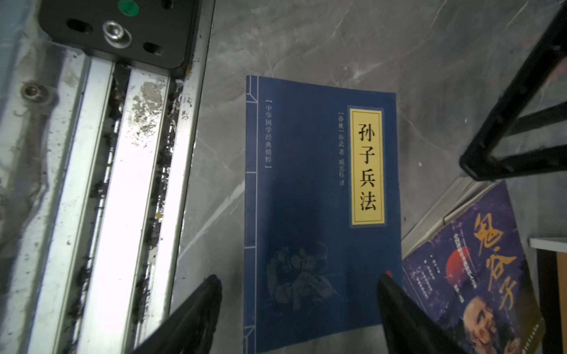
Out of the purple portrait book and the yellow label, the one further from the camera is the purple portrait book.
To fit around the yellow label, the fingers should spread 3 centimeters.
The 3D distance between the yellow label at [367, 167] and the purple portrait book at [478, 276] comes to 17 centimeters.
